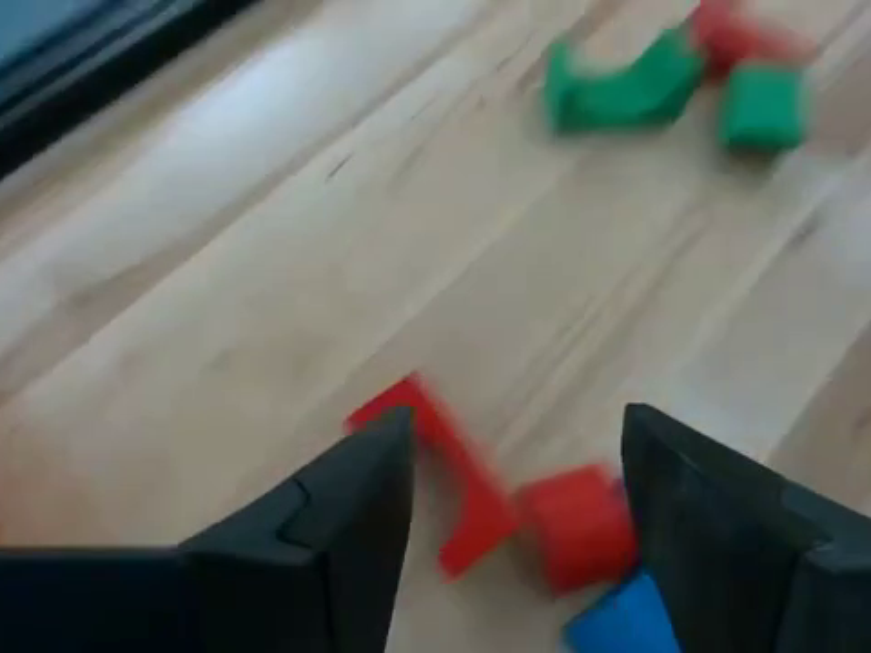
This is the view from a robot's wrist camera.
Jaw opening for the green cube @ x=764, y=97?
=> around 3.4 centimeters
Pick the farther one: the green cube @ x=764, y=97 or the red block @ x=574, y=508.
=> the green cube
